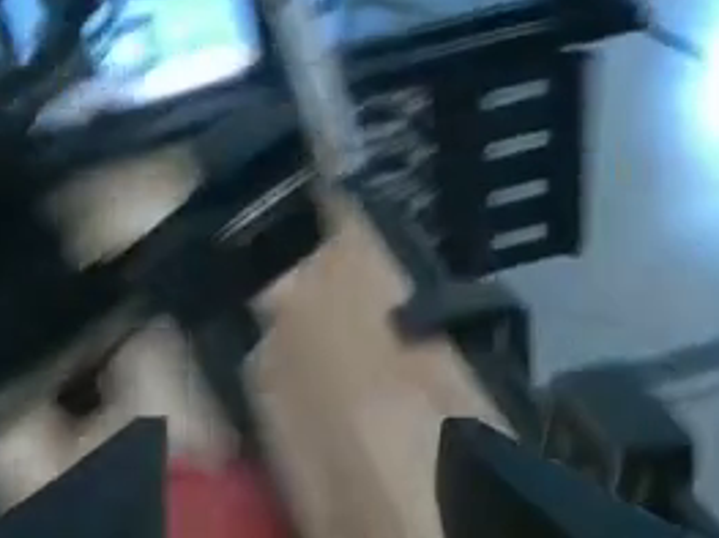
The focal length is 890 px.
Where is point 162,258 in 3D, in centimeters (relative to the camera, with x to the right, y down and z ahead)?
(-5.0, -0.3, 22.0)

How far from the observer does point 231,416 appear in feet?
0.70

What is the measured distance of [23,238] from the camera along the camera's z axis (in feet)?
0.70

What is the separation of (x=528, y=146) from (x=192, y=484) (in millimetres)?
580

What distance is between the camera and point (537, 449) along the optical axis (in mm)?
352

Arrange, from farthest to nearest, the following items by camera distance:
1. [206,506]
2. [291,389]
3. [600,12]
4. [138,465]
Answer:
[600,12], [291,389], [206,506], [138,465]

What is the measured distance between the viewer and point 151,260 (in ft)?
0.73

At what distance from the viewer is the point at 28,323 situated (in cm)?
21.3

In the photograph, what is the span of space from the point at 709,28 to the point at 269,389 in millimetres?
3136

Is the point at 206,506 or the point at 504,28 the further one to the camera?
the point at 504,28

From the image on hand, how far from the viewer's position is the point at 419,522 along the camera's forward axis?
1.066 feet

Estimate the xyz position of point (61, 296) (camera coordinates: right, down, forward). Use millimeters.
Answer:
(-76, 7, 217)

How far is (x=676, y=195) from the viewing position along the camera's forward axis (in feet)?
7.52

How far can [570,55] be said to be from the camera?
0.70 metres

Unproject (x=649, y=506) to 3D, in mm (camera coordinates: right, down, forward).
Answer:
(86, 72, 277)

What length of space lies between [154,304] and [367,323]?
22.3 centimetres

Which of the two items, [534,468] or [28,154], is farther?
[28,154]

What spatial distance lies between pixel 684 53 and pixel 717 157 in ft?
2.48

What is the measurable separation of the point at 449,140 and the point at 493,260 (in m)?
0.11

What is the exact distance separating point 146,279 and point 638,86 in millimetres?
2867

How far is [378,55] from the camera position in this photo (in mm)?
681

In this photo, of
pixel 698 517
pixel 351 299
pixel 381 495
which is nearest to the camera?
pixel 698 517
